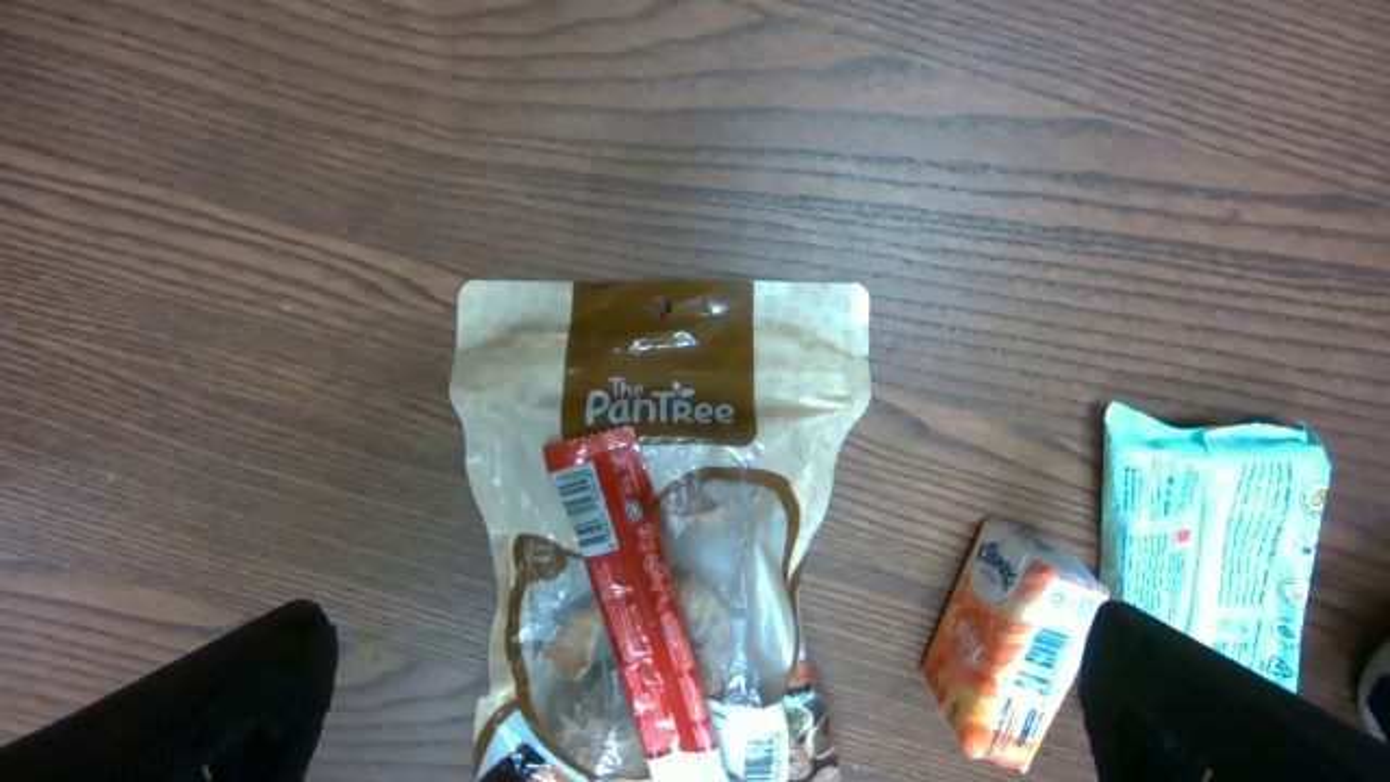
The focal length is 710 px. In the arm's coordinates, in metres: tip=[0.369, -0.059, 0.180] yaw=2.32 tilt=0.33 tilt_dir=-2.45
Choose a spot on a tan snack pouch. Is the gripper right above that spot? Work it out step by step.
Tan snack pouch: pixel (722, 366)
Spot straight below the gripper: (686, 428)
Offset right in the picture: about 0.013 m
Offset up in the picture: about 0.021 m
Picture right, in the arm's axes = (cos(yaw), sin(yaw)) = (cos(2.32), sin(2.32)) = (-0.681, 0.732)
Picture up, in the arm's axes = (-sin(yaw), cos(yaw)) = (-0.732, -0.681)
Move = offset right * picture right + offset up * picture up = 0.013 * (-0.681, 0.732) + 0.021 * (-0.732, -0.681) = (-0.024, -0.005) m
Target = tip + move = (0.369, -0.059) + (-0.024, -0.005) = (0.345, -0.064) m
Distance to move = sqrt((-0.024)^2 + (-0.005)^2) = 0.025 m
Lined up (within 0.02 m)? 0.025 >= 0.02, so no
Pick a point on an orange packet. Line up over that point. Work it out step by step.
Orange packet: pixel (1002, 663)
Spot straight below the gripper: (686, 428)
Offset right in the picture: about 0.110 m
Offset up in the picture: about -0.079 m
Picture right, in the arm's axes = (cos(yaw), sin(yaw)) = (cos(2.32), sin(2.32)) = (-0.681, 0.732)
Picture up, in the arm's axes = (-sin(yaw), cos(yaw)) = (-0.732, -0.681)
Move = offset right * picture right + offset up * picture up = 0.110 * (-0.681, 0.732) + (-0.079) * (-0.732, -0.681) = (-0.017, 0.134) m
Target = tip + move = (0.369, -0.059) + (-0.017, 0.134) = (0.352, 0.075) m
Distance to move = sqrt((-0.017)^2 + 0.134^2) = 0.135 m
Lined up to begin with (within 0.02 m)? 0.135 >= 0.02, so no
